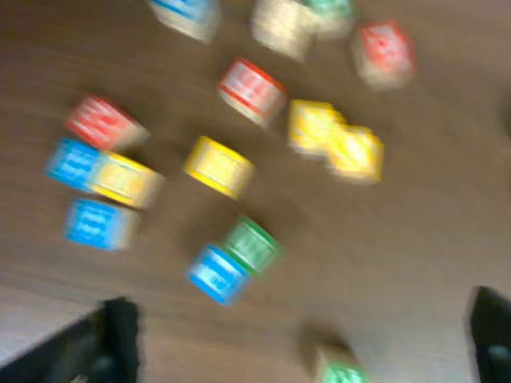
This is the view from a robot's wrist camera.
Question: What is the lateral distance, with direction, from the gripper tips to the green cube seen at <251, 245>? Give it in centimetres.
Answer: It's 3 centimetres left.

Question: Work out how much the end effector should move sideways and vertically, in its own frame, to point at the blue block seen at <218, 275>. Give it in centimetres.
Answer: In the gripper's own frame, pointing the fingers straight at the blue block seen at <218, 275> calls for a shift of 5 centimetres left and 9 centimetres down.

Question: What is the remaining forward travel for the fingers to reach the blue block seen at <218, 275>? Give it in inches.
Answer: 5 inches along the approach axis.

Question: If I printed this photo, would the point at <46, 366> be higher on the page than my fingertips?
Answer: No.

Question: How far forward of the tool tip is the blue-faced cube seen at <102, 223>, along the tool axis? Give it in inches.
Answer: About 5 inches along the axis.

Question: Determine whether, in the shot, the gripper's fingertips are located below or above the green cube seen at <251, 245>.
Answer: In the shot, the gripper's fingertips are below the green cube seen at <251, 245>.

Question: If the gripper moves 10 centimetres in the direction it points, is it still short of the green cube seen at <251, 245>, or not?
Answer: Yes

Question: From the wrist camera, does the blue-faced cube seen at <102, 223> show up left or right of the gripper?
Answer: Confirmed: left.

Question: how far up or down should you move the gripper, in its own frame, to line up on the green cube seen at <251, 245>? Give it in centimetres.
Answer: The TCP, moving up or down in the gripper frame to center on the green cube seen at <251, 245>, needs to go 7 centimetres down.

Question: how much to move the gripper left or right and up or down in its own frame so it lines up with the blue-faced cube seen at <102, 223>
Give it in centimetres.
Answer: The gripper should go 14 centimetres left and 6 centimetres down.

